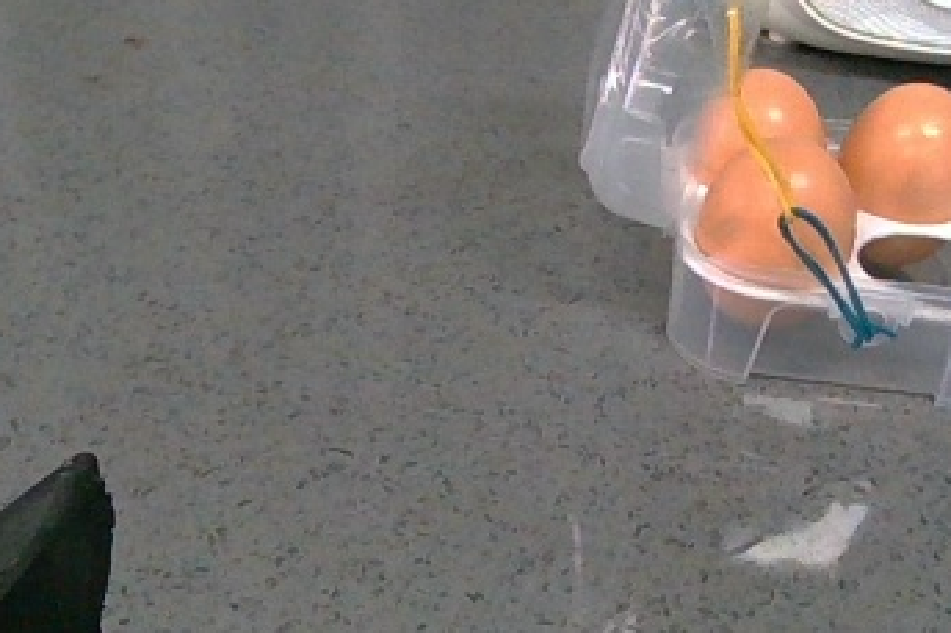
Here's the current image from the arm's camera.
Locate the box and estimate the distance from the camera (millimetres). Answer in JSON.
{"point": [930, 344], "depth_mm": 299}
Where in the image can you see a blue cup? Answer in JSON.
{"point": null}
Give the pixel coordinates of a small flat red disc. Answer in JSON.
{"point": null}
